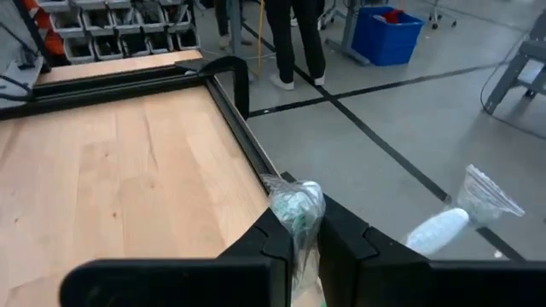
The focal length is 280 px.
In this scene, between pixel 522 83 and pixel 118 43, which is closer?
pixel 118 43

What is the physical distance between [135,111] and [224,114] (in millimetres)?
153

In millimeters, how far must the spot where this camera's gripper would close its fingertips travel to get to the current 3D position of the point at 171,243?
220

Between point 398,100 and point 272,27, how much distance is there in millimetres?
1135

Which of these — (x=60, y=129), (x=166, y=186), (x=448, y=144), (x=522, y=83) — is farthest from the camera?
(x=522, y=83)

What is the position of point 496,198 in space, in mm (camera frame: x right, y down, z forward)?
(104, 20, 127)

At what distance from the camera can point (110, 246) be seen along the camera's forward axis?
27.7cm

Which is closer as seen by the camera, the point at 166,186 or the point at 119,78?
the point at 166,186

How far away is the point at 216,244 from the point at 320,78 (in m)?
2.18

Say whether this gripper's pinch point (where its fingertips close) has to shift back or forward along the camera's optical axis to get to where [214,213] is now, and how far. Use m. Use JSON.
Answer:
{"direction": "forward", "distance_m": 0.202}

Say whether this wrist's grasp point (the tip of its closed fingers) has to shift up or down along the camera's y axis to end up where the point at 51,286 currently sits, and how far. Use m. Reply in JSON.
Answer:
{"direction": "down", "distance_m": 0.100}

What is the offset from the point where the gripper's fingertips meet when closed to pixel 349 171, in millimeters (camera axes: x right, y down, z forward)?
(416, 75, 1448)

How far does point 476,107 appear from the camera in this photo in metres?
2.13

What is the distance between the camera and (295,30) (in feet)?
10.51

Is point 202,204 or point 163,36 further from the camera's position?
point 163,36

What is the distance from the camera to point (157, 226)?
296 millimetres

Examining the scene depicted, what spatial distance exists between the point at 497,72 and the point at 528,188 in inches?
66.99

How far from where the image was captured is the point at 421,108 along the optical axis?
209.6 cm

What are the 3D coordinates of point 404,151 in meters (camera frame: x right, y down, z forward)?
(0.818, -0.025, 1.714)

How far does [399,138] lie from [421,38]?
217.5cm

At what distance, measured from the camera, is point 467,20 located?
152.38 inches

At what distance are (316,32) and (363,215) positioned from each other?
142.5 centimetres

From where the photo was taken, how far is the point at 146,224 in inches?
11.68

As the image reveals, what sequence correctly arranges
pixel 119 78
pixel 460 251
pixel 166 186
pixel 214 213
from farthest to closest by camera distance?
pixel 460 251 → pixel 119 78 → pixel 166 186 → pixel 214 213

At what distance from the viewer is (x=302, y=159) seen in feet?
5.32

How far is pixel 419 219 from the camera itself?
1.32 meters

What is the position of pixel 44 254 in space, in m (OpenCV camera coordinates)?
(-0.226, 0.098, 0.268)
